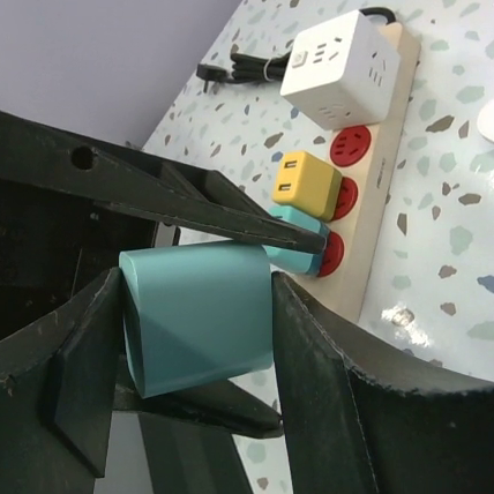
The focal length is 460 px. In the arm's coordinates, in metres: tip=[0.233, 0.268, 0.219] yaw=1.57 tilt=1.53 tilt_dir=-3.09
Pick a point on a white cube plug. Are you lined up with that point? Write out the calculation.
White cube plug: pixel (343, 66)
Spot straight below the gripper: (197, 280)
Offset right in the picture ≈ 0.022 m
Offset up in the picture ≈ 0.196 m
Picture right, in the arm's axes = (cos(yaw), sin(yaw)) = (cos(1.57), sin(1.57)) = (0.001, 1.000)
Picture up, in the arm's axes = (-sin(yaw), cos(yaw)) = (-1.000, 0.001)
Move = offset right × picture right + offset up × picture up = 0.022 × (0.001, 1.000) + 0.196 × (-1.000, 0.001) = (-0.196, 0.022) m
Target = tip + move = (0.233, 0.268) + (-0.196, 0.022) = (0.037, 0.290) m
Length of the move = √((-0.196)² + 0.022²) = 0.197 m
Lined up (within 0.02 m)? 0.197 ≥ 0.02, so no
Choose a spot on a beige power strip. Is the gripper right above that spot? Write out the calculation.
Beige power strip: pixel (339, 291)
Spot straight below the gripper: (197, 280)
Offset right in the picture ≈ -0.056 m, after correcting for the viewing angle (in raw pixels, the point is right of the landing spot)
Offset up in the picture ≈ 0.077 m, after correcting for the viewing angle (in raw pixels, the point is below the landing spot)
Picture right, in the arm's axes = (cos(yaw), sin(yaw)) = (cos(1.57), sin(1.57)) = (0.001, 1.000)
Picture up, in the arm's axes = (-sin(yaw), cos(yaw)) = (-1.000, 0.001)
Move = offset right × picture right + offset up × picture up = -0.056 × (0.001, 1.000) + 0.077 × (-1.000, 0.001) = (-0.077, -0.056) m
Target = tip + move = (0.233, 0.268) + (-0.077, -0.056) = (0.156, 0.212) m
Length of the move = √((-0.077)² + (-0.056)²) = 0.095 m
Lined up (within 0.02 m)? 0.095 ≥ 0.02, so no
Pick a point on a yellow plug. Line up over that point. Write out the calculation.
Yellow plug: pixel (306, 184)
Spot straight below the gripper: (197, 280)
Offset right in the picture ≈ -0.039 m, after correcting for the viewing angle (in raw pixels, the point is right of the landing spot)
Offset up in the picture ≈ 0.142 m
Picture right, in the arm's axes = (cos(yaw), sin(yaw)) = (cos(1.57), sin(1.57)) = (0.001, 1.000)
Picture up, in the arm's axes = (-sin(yaw), cos(yaw)) = (-1.000, 0.001)
Move = offset right × picture right + offset up × picture up = -0.039 × (0.001, 1.000) + 0.142 × (-1.000, 0.001) = (-0.142, -0.039) m
Target = tip + move = (0.233, 0.268) + (-0.142, -0.039) = (0.091, 0.229) m
Length of the move = √((-0.142)² + (-0.039)²) = 0.147 m
Already lined up (within 0.02 m)? 0.147 ≥ 0.02, so no
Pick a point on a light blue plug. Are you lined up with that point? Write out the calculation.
Light blue plug: pixel (297, 262)
Spot straight below the gripper: (197, 280)
Offset right in the picture ≈ -0.067 m, after correcting for the viewing angle (in raw pixels, the point is right of the landing spot)
Offset up in the picture ≈ 0.095 m
Picture right, in the arm's axes = (cos(yaw), sin(yaw)) = (cos(1.57), sin(1.57)) = (0.001, 1.000)
Picture up, in the arm's axes = (-sin(yaw), cos(yaw)) = (-1.000, 0.001)
Move = offset right × picture right + offset up × picture up = -0.067 × (0.001, 1.000) + 0.095 × (-1.000, 0.001) = (-0.095, -0.067) m
Target = tip + move = (0.233, 0.268) + (-0.095, -0.067) = (0.138, 0.201) m
Length of the move = √((-0.095)² + (-0.067)²) = 0.116 m
Lined up (within 0.02 m)? 0.116 ≥ 0.02, so no
